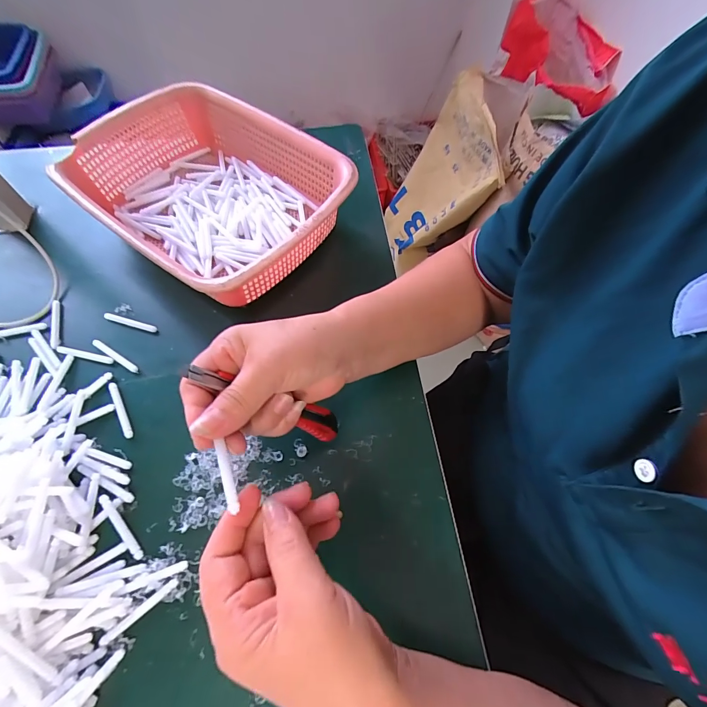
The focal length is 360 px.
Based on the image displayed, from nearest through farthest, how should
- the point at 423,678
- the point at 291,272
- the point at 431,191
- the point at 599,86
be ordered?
1. the point at 423,678
2. the point at 291,272
3. the point at 599,86
4. the point at 431,191

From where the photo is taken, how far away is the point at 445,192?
43.76 inches

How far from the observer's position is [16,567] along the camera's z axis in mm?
246

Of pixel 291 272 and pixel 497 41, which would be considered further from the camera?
pixel 497 41

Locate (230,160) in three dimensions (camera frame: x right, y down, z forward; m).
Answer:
(-0.157, -0.247, 0.454)

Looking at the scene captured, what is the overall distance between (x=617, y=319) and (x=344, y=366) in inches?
6.65

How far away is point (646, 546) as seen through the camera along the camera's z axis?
180mm

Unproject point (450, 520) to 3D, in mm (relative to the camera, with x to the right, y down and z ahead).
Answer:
(80, 137, 299)

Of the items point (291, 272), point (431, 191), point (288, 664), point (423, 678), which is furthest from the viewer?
point (431, 191)

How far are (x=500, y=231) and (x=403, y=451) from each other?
204 mm

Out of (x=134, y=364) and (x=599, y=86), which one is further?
(x=599, y=86)

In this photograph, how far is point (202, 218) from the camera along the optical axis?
41.5 cm

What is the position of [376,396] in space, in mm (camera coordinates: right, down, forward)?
(22, 40, 341)

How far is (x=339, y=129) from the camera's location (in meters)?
0.491

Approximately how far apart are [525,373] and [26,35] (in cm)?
139.3

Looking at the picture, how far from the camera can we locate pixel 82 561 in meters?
0.278

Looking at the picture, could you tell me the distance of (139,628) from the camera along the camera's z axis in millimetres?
263

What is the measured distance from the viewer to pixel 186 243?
1.305 ft

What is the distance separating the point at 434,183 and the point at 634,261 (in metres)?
1.042

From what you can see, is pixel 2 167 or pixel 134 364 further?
pixel 2 167

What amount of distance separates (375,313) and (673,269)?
0.177 metres

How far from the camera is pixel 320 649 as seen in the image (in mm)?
172

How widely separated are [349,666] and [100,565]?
0.217m
